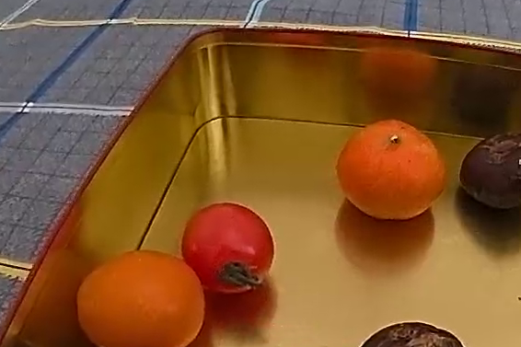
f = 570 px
If this photo were rotated 90 degrees clockwise, would the red tomato at (225, 240) end up above or below the orange at (393, 174)? -> Above.
Is the list [the red tomato at (225, 240), the orange at (393, 174)] already sorted by image x from largest to smallest, with x growing rightward? -> No.
